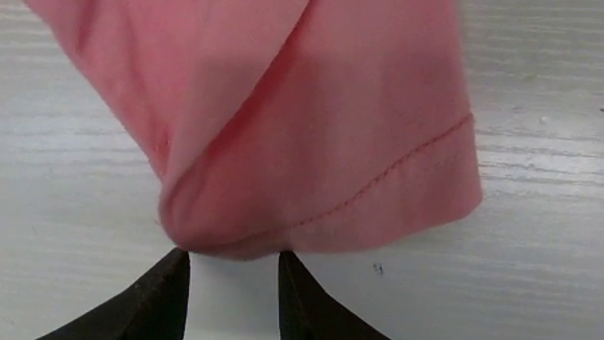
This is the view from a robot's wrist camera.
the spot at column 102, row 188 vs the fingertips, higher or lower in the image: Higher.
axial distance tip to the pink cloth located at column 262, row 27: 2.1cm.
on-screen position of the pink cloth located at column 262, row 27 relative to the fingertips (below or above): Above.
